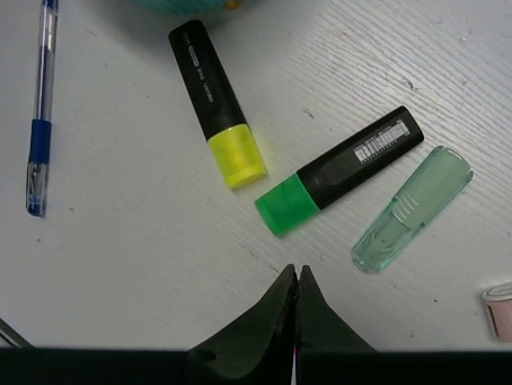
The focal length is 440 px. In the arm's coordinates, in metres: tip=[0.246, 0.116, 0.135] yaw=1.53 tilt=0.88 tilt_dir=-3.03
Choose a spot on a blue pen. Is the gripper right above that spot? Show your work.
Blue pen: at (41, 127)
Spot straight below the gripper: (342, 250)
Gap right in the image: about -0.206 m
Gap up in the image: about 0.080 m
Image right, in the arm's axes = (cos(yaw), sin(yaw)) = (cos(1.53), sin(1.53)) = (0.041, 0.999)
Image up, in the arm's axes = (-sin(yaw), cos(yaw)) = (-0.999, 0.041)
Move = gap right * image right + gap up * image up = -0.206 * (0.041, 0.999) + 0.080 * (-0.999, 0.041) = (-0.088, -0.203) m
Goal = tip + move = (0.246, 0.116) + (-0.088, -0.203) = (0.158, -0.087) m
Length of the move = sqrt((-0.088)^2 + (-0.203)^2) = 0.221 m
Lined up (within 0.02 m)? 0.221 >= 0.02, so no
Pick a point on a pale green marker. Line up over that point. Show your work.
Pale green marker: at (442, 175)
Spot straight below the gripper: (342, 250)
Gap right in the image: about 0.057 m
Gap up in the image: about 0.043 m
Image right, in the arm's axes = (cos(yaw), sin(yaw)) = (cos(1.53), sin(1.53)) = (0.041, 0.999)
Image up, in the arm's axes = (-sin(yaw), cos(yaw)) = (-0.999, 0.041)
Move = gap right * image right + gap up * image up = 0.057 * (0.041, 0.999) + 0.043 * (-0.999, 0.041) = (-0.041, 0.059) m
Goal = tip + move = (0.246, 0.116) + (-0.041, 0.059) = (0.205, 0.175) m
Length of the move = sqrt((-0.041)^2 + 0.059^2) = 0.072 m
Lined up before the move (within 0.02 m)? 0.072 >= 0.02, so no
